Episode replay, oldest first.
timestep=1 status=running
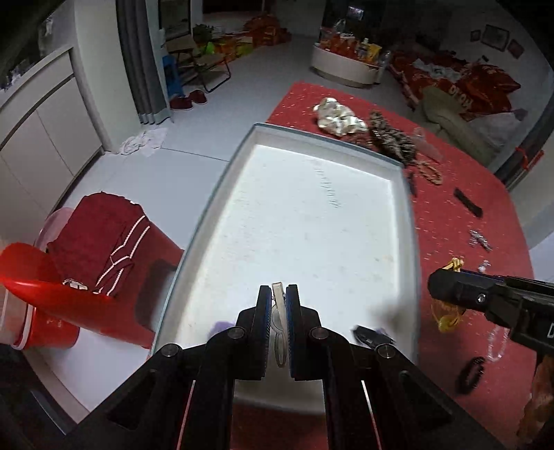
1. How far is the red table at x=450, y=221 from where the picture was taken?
26.1 centimetres.
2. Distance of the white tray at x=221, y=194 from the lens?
20.8 centimetres.
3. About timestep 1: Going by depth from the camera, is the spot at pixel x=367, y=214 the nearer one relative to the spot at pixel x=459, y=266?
No.
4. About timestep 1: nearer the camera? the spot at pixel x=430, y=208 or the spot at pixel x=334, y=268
The spot at pixel x=334, y=268.
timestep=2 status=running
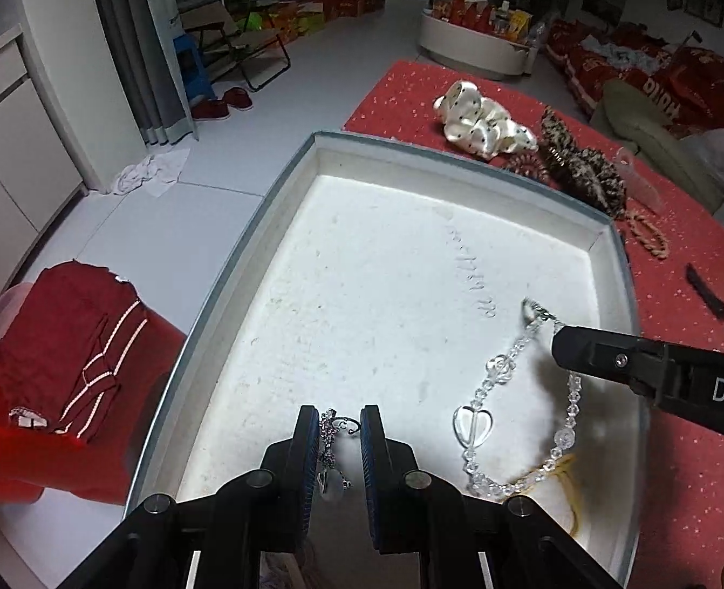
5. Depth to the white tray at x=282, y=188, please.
16.9 centimetres.
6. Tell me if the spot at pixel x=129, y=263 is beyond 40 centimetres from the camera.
Yes.
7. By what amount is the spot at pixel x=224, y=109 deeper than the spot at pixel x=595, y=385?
113.7 centimetres.
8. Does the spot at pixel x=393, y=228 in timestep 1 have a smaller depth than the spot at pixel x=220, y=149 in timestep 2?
Yes.
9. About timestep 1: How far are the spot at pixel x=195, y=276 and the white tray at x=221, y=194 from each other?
8.5 centimetres.
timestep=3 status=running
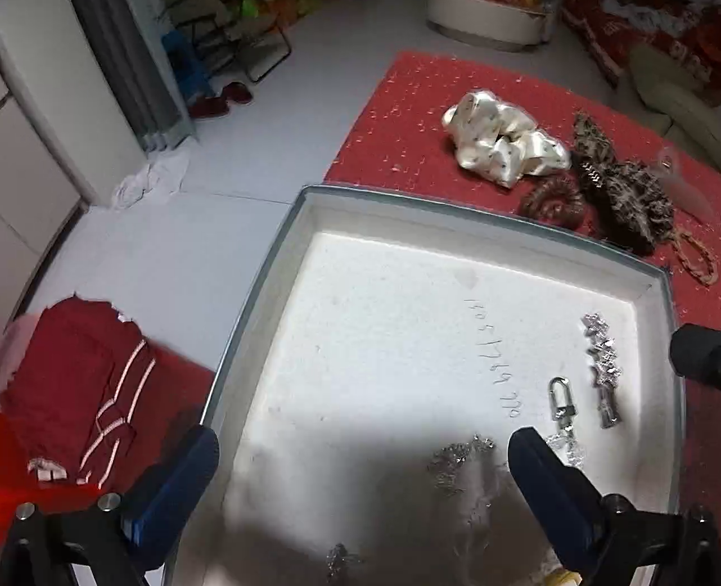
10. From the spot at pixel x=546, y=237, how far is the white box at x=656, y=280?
7.6 centimetres.
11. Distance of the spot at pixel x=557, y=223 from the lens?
19.8 centimetres.
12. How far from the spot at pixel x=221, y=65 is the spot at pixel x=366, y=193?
211.6 centimetres.
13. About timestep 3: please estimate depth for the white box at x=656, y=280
14.3 centimetres.
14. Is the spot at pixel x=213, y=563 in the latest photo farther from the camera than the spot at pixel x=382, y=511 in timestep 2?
Yes.
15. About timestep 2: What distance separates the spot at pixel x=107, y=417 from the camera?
35.4 centimetres.
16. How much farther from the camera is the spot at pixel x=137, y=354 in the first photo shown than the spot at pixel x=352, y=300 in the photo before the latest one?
41.3 centimetres.
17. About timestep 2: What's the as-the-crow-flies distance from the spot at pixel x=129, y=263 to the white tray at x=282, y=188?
96.5 centimetres.
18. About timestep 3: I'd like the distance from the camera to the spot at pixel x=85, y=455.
35.0 centimetres.
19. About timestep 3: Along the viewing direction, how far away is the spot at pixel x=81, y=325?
45.5 centimetres.
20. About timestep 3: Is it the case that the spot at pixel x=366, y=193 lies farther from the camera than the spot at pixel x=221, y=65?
No.
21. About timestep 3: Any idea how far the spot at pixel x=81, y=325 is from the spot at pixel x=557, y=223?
66.7 centimetres.
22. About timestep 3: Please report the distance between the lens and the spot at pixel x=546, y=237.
15.7 centimetres.
